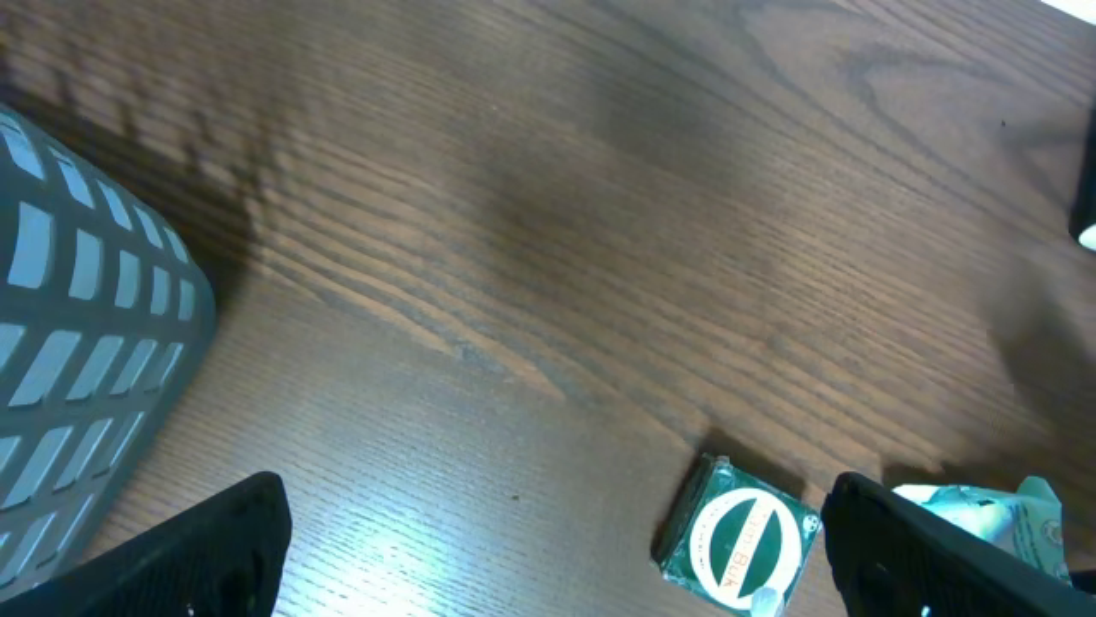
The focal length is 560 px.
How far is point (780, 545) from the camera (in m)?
0.269
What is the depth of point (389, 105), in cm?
30.8
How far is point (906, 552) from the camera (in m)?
0.072
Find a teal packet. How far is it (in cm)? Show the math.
Location: (732, 549)
Edge pixels: (674, 507), (802, 572)
Span in the image = √((802 − 674)² + (572 − 507)²) = 144 px
Actual span ≈ 6.7 cm
Distance from the camera = focal length × actual span ÷ span in the image = 560 × 6.7 ÷ 144 = 26.1 cm
